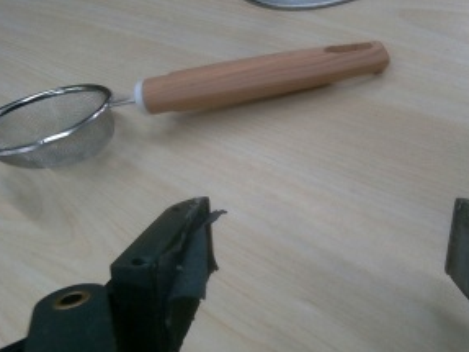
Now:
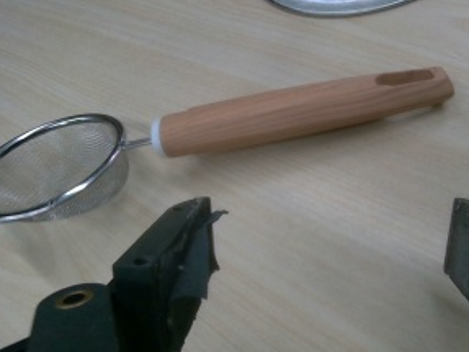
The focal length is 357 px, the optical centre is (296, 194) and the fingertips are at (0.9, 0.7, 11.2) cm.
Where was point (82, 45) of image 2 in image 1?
[78, 34]
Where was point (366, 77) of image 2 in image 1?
[318, 48]
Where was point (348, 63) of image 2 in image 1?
[307, 44]
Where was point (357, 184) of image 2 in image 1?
[311, 135]
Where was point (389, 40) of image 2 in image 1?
[342, 24]
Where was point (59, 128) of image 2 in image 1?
[56, 96]
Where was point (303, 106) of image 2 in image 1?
[264, 70]
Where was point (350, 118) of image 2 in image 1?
[304, 81]
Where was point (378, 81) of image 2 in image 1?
[327, 50]
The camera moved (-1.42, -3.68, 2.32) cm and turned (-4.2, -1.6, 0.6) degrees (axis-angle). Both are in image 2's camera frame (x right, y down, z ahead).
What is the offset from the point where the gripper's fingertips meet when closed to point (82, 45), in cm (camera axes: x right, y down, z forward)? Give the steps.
In image 1: (78, 34)
Lens distortion: small
Corrected for the turn = (78, 34) rotated by (4.2, 1.6, -0.6) degrees = (82, 7)
Parallax in y = 7 - 45 = -38 px
Pixels from centre = 7 - 194 = -187 px
Depth = (focal length · move down - pixels from centre · move ahead) / parallax = (357 · (-3.68) - (-187) · 2.32) / (-38) = (-1313.76 - (-433.84)) / (-38) = -879.92 / (-38) = 23.2 cm
Right of the camera ≈ -14.1 cm
Down from the camera ≈ -9.8 cm
From the fingertips = (right, down, depth) - fingertips = (-14.1, -9.8, 23.2) - (0.9, 0.7, 11.2) = (-15.0, -10.5, 12.0) cm
If I closed now, would that point be between the fingertips? no
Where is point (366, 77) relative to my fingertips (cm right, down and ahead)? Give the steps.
In image 1: (318, 48)
Lens distortion: small
Corrected for the turn = (318, 48) rotated by (4.2, 1.6, -0.6) degrees = (327, 16)
Parallax in y = 16 - 77 = -61 px
Pixels from centre = 16 - 194 = -178 px
Depth = (focal length · move down - pixels from centre · move ahead) / parallax = (357 · (-3.68) - (-178) · 2.32) / (-61) = (-1313.76 - (-412.96)) / (-61) = -900.8 / (-61) = 14.8 cm
Right of the camera = (x - centre x) · depth / focal length = (366 - 296) · 14.8 / 357 = 2.9 cm
Down from the camera = (y - centre y) · depth / focal length = (77 - 194) · 14.8 / 357 = -4.9 cm
From the fingertips = (right, down, depth) - fingertips = (2.9, -4.9, 14.8) - (0.9, 0.7, 11.2) = (2.0, -5.6, 3.6) cm
If I closed now, would that point be between the fingertips? no
